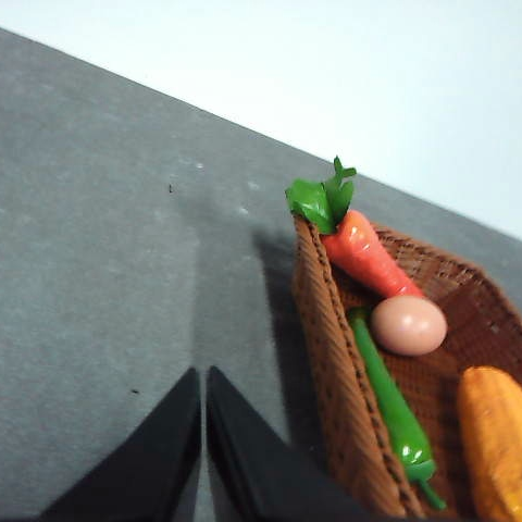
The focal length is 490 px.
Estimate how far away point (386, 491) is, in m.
0.200
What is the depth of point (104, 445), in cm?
24.4
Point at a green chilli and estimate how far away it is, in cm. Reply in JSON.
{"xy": [390, 397], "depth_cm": 28.3}
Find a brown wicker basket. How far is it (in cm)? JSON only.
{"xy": [334, 360], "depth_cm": 26.5}
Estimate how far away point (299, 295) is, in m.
0.388
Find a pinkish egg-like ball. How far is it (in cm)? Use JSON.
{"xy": [410, 324], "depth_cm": 35.7}
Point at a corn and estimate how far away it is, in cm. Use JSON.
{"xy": [502, 438], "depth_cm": 27.9}
